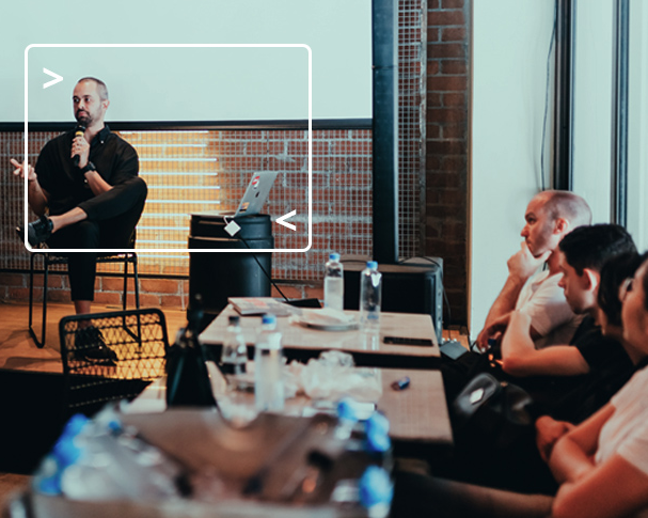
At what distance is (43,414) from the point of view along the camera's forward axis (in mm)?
2860

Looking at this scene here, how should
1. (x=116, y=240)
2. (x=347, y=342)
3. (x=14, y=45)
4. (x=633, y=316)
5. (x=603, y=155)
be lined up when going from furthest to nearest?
(x=14, y=45), (x=116, y=240), (x=603, y=155), (x=347, y=342), (x=633, y=316)

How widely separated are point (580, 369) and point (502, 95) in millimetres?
1929

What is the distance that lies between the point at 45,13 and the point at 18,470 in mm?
2874

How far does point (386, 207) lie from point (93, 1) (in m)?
2.43

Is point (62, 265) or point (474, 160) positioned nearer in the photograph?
point (474, 160)

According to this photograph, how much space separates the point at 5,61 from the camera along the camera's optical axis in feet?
14.3

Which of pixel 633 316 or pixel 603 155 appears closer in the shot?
pixel 633 316

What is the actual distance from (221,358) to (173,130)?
275 centimetres

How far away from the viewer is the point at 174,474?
767 millimetres

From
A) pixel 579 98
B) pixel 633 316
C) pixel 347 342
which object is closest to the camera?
pixel 633 316

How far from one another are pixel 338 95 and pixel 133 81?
128 cm

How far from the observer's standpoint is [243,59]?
4157 mm

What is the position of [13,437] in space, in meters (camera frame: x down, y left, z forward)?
(0.72, 1.26, 2.84)

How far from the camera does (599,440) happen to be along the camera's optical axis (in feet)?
4.26

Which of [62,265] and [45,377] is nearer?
[45,377]

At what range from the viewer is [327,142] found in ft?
13.2

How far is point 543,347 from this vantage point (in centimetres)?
212

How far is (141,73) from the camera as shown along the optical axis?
4.26 m

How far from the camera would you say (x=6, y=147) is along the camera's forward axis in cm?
441

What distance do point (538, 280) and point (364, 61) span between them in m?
2.13

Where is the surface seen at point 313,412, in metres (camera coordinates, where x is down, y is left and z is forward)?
(0.30, 0.02, 1.35)

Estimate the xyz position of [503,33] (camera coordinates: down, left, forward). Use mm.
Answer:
(-1056, -841, 3287)
